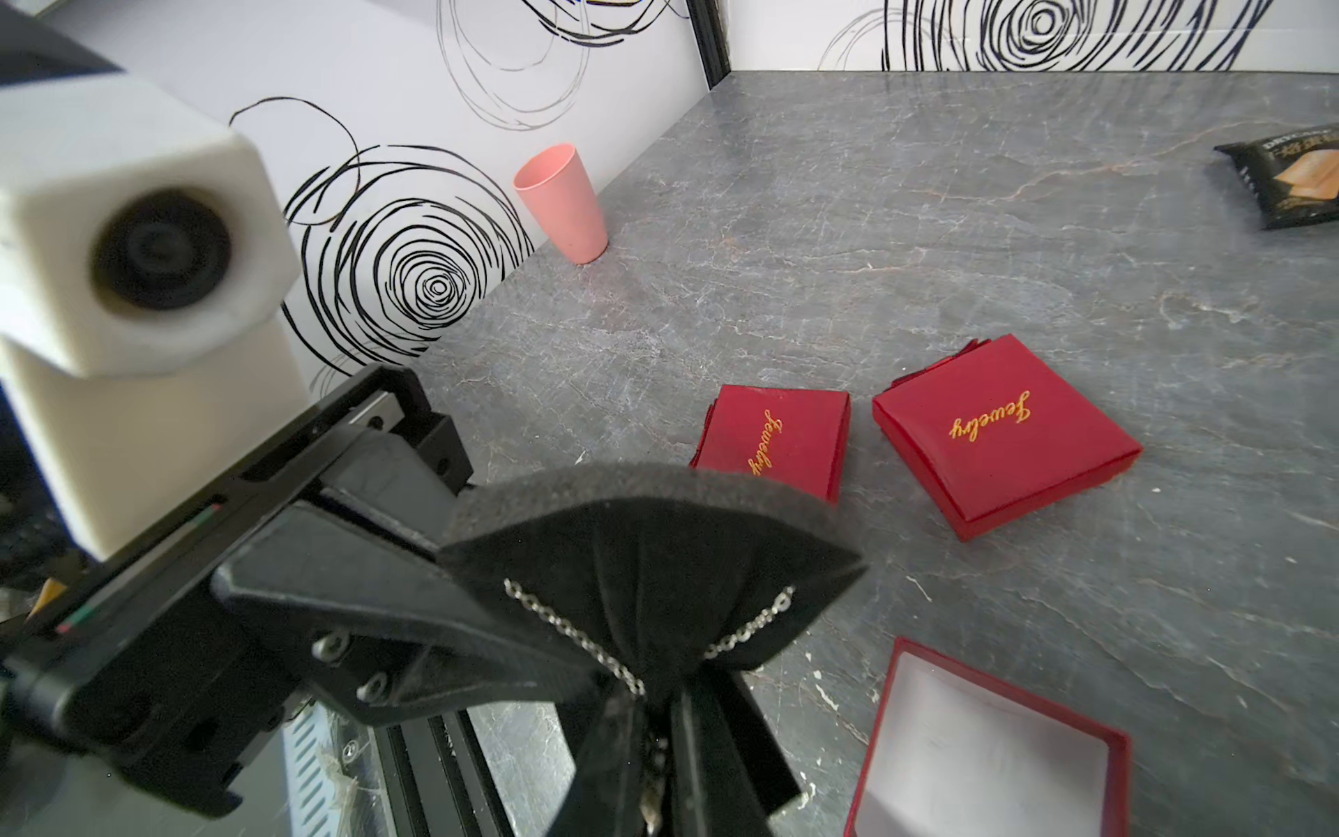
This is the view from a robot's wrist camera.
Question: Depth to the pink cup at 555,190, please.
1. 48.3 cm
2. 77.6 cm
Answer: 1

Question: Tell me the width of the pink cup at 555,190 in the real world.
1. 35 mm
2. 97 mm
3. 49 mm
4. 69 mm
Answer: 4

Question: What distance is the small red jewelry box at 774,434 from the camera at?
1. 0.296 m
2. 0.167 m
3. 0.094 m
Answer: 1

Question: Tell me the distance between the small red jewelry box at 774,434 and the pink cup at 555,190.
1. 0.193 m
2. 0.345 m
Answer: 2

